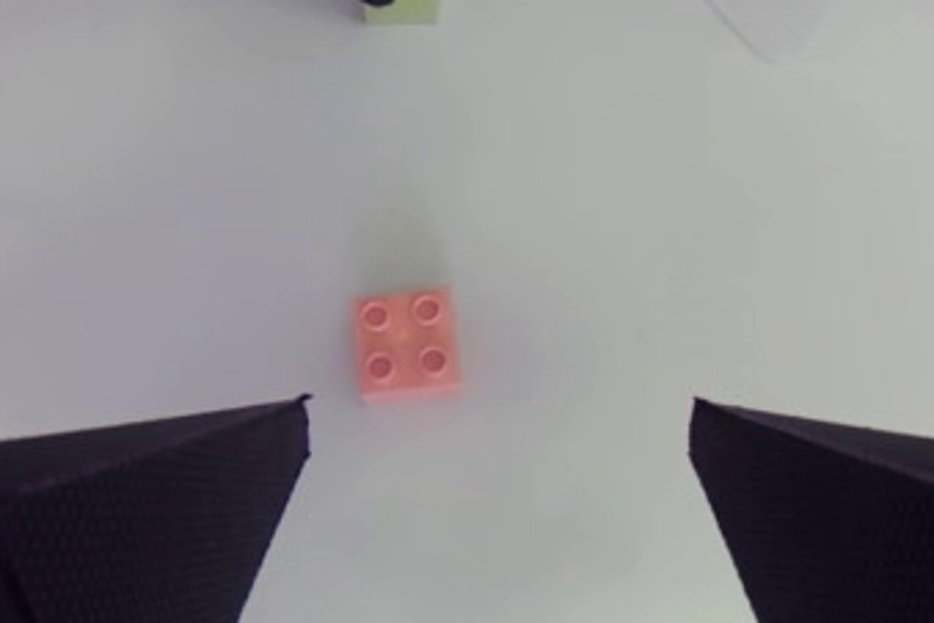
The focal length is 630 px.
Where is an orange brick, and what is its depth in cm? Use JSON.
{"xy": [406, 343], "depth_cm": 18.8}
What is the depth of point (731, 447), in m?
0.09
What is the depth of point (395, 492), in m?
0.19
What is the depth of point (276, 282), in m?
0.21
